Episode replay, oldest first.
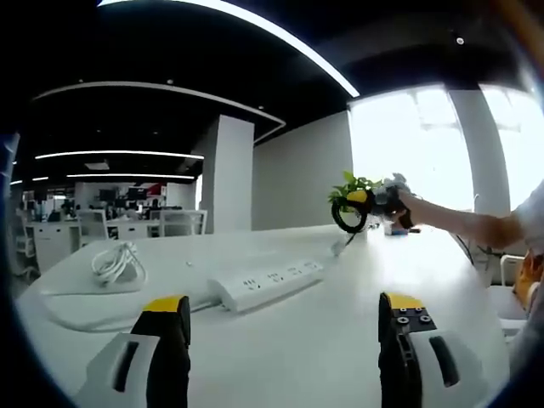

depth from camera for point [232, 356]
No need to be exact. 13 centimeters.
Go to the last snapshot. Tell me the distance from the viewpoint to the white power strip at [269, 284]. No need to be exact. 25 centimeters.
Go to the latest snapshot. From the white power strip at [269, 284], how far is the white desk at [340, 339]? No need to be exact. 14 centimeters.
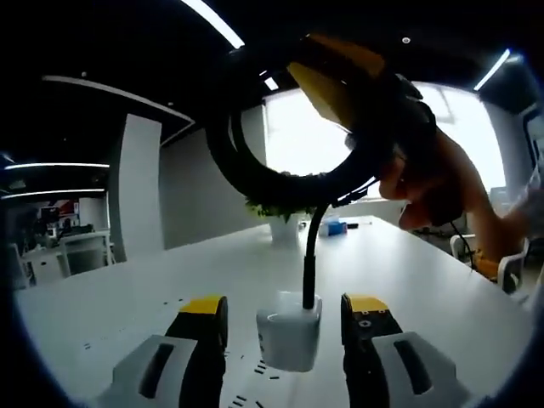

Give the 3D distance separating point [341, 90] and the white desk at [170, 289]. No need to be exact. 46 centimeters.
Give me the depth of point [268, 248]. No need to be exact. 73 centimeters.
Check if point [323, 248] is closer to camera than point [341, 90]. No.
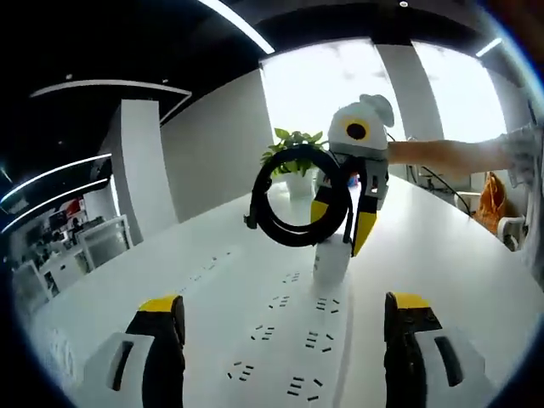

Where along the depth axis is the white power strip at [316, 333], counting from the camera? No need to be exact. 13 centimeters.
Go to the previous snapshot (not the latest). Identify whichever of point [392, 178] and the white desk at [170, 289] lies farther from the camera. The white desk at [170, 289].
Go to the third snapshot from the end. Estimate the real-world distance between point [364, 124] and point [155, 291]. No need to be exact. 291 centimeters.
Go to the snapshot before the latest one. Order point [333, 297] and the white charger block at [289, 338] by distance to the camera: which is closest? The white charger block at [289, 338].
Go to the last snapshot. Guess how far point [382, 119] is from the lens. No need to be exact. 18 centimeters.
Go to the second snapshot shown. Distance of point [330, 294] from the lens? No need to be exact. 30 centimeters.
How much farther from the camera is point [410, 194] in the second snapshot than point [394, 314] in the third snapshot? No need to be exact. 6 centimeters.
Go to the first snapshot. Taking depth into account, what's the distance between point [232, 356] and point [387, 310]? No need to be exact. 14 centimeters.
